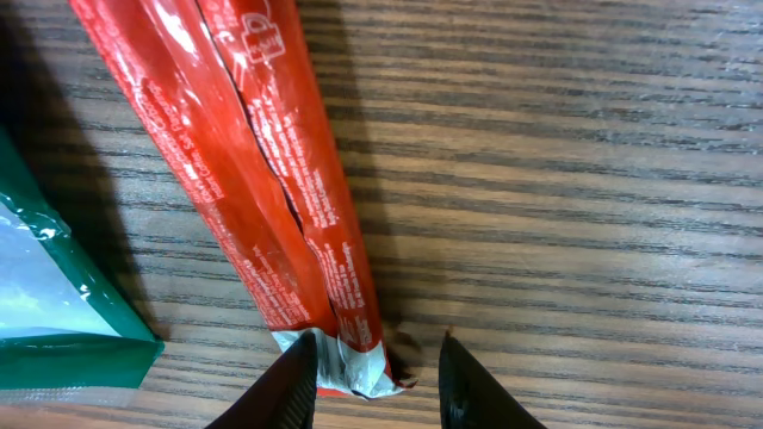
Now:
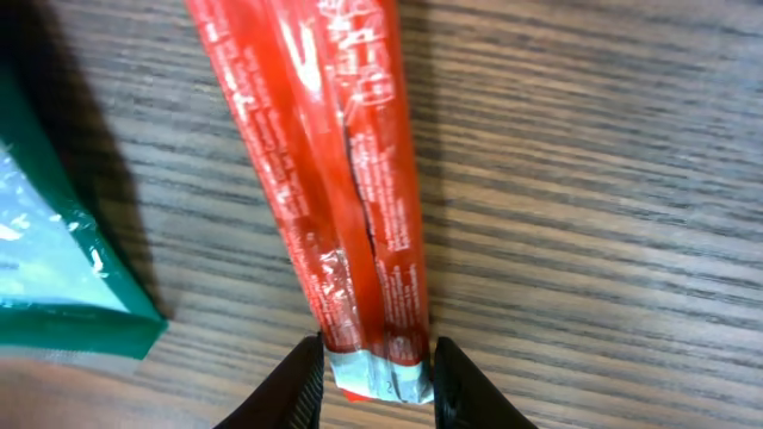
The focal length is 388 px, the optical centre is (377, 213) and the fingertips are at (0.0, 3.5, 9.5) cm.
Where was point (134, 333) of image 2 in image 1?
[125, 360]
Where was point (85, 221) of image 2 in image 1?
[56, 226]
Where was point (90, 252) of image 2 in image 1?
[67, 266]
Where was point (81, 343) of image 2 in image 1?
[66, 379]
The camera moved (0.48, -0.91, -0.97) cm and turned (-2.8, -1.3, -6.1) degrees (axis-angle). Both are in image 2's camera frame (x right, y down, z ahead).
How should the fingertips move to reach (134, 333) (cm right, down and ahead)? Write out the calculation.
Same point in image 1: (125, 360)
Lens distortion: small
With the camera's turn undone = (125, 360) rotated by (2.8, 1.3, 6.1) degrees = (128, 311)
Disparity in y = 311 - 333 = -22 px
Pixels from centre = 311 - 213 = 98 px
Depth = (focal length * move down - pixels from centre * move ahead) / disparity = (388 * (-0.91) - 98 * (-0.97)) / (-22) = (-353.08 - (-95.06)) / (-22) = -258.02 / (-22) = 11.7 cm
Right of the camera = (x - centre x) * depth / focal length = (134 - 377) * 11.7 / 388 = -7.3 cm
Down from the camera = (y - centre y) * depth / focal length = (333 - 213) * 11.7 / 388 = 3.6 cm
Offset = (right, down, depth) - fingertips = (-7.3, 3.6, 11.7) - (0.0, 3.5, 9.5) = (-7.3, 0.1, 2.2) cm
Between the fingers? no
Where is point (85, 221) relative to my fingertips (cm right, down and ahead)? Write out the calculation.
Same point in image 1: (56, 226)
Lens distortion: small
With the camera's turn undone = (56, 226) rotated by (2.8, 1.3, 6.1) degrees = (71, 174)
Disparity in y = 174 - 221 = -47 px
Pixels from centre = 174 - 213 = -39 px
Depth = (focal length * move down - pixels from centre * move ahead) / disparity = (388 * (-0.91) - (-39) * (-0.97)) / (-47) = (-353.08 - 37.83) / (-47) = -390.91 / (-47) = 8.3 cm
Right of the camera = (x - centre x) * depth / focal length = (85 - 377) * 8.3 / 388 = -6.2 cm
Down from the camera = (y - centre y) * depth / focal length = (221 - 213) * 8.3 / 388 = 0.2 cm
Offset = (right, down, depth) - fingertips = (-6.2, 0.2, 8.3) - (0.0, 3.5, 9.5) = (-6.2, -3.3, -1.2) cm
Between the fingers? no
